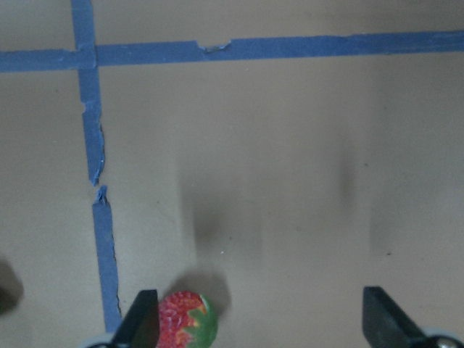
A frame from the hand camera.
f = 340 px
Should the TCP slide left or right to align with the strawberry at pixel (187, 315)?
Left
